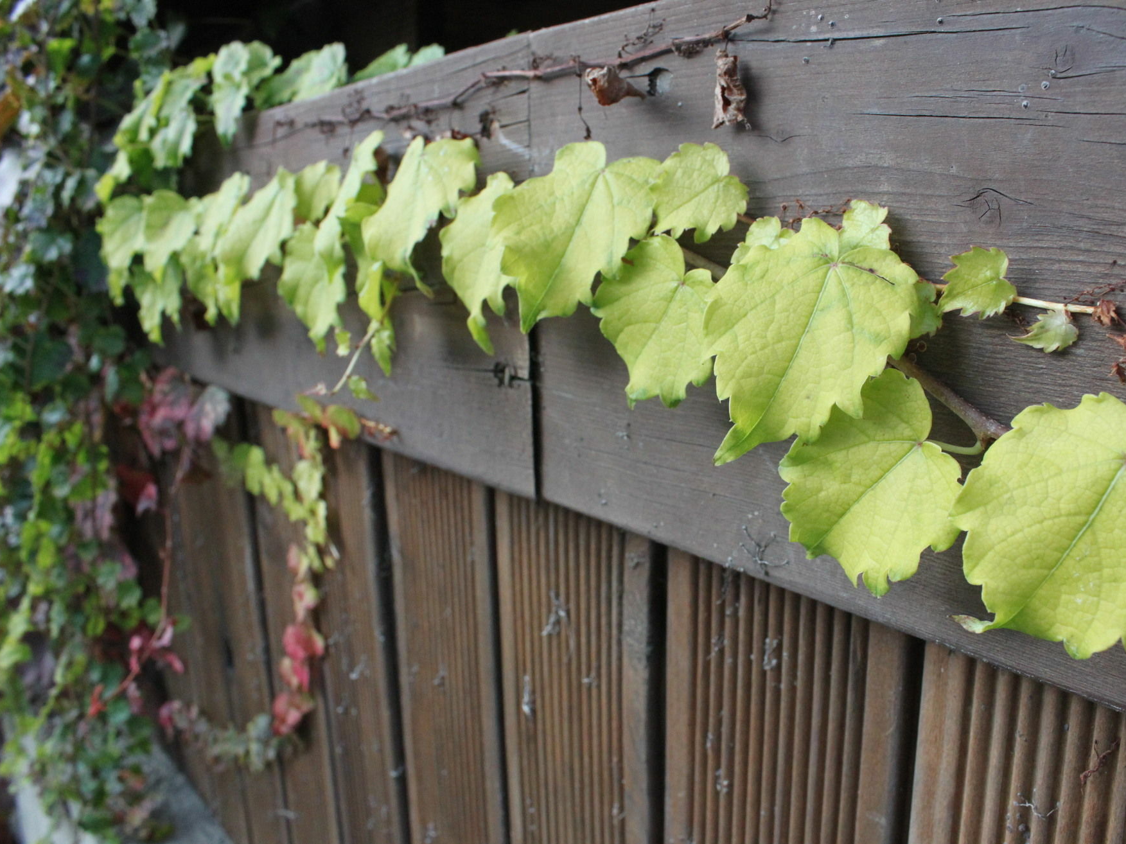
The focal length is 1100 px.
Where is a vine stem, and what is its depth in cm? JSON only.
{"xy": [915, 373], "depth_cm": 37.0}
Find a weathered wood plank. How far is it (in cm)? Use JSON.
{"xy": [428, 333], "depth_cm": 57.9}
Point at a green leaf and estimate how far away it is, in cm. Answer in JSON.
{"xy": [1095, 528], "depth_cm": 32.0}
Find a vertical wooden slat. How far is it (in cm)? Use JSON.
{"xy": [445, 658], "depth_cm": 66.1}
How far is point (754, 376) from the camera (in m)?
0.36
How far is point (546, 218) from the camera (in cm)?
41.7
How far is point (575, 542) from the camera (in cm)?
54.8
